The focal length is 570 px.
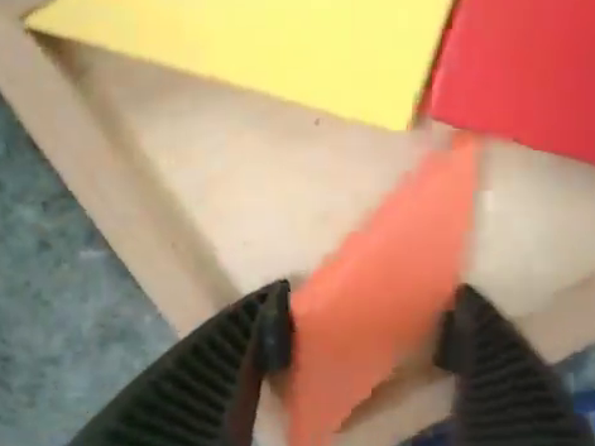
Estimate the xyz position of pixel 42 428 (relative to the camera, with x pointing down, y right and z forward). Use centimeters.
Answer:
(4.6, -5.7, 13.4)

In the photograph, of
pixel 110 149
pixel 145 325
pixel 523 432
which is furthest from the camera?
pixel 145 325

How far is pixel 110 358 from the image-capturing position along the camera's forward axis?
12.9 centimetres

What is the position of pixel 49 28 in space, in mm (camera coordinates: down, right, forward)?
(-33, -41, 99)

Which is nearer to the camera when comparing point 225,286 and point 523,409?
point 523,409

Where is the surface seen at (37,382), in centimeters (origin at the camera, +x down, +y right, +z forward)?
(3.5, -5.6, 13.0)

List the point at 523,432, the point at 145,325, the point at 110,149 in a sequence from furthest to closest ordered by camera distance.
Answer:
the point at 145,325 → the point at 110,149 → the point at 523,432

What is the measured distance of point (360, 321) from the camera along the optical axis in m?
0.116

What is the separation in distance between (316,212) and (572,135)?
5.1 centimetres

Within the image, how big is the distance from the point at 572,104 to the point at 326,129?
46 millimetres

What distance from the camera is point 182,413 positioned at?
0.090m

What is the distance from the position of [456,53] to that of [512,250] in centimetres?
4.4

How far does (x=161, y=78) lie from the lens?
107 mm

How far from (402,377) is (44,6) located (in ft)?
0.327

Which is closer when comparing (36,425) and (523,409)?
(523,409)

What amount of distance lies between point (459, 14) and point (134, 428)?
8.5 centimetres

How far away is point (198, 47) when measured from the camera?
0.099 m

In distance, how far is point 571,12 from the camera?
0.317ft

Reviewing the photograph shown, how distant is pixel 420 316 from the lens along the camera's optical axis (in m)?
0.117

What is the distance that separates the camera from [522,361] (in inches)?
3.78

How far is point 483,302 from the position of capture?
11.2 cm

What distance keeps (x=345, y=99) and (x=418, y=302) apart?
0.044m

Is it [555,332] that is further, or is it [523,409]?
[555,332]
